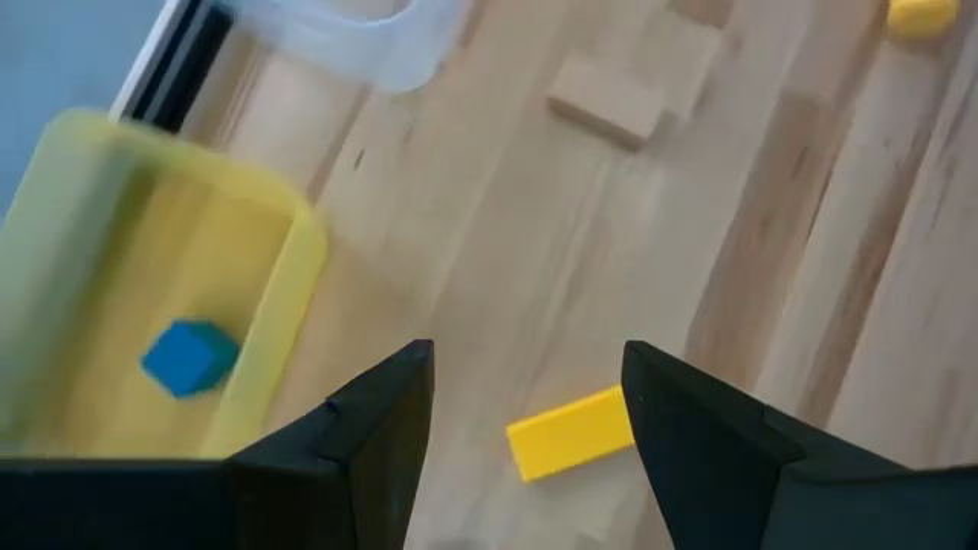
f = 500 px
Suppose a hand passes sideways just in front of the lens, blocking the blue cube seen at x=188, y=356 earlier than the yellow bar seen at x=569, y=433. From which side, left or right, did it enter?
Left.
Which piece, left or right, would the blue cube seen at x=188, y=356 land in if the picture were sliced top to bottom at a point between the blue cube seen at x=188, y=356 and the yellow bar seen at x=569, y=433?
Left.
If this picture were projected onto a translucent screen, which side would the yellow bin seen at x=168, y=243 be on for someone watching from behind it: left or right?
Right.
